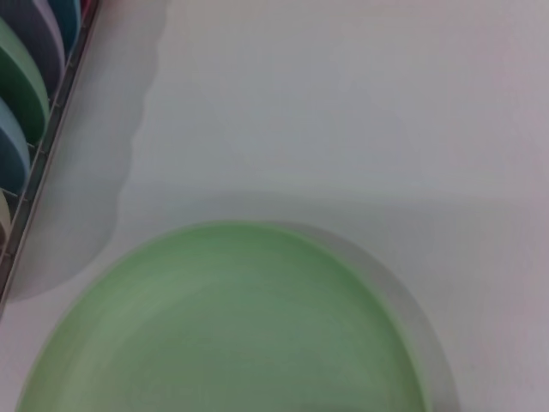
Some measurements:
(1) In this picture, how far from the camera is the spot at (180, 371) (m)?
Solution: 0.253 metres
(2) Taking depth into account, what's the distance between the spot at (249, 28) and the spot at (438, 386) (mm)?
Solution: 244 millimetres
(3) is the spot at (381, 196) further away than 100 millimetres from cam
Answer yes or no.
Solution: yes
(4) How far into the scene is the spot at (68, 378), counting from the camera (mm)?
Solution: 267 millimetres
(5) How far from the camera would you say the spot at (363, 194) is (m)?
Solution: 0.259 metres
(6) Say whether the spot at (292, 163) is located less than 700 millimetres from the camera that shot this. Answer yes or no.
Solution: yes
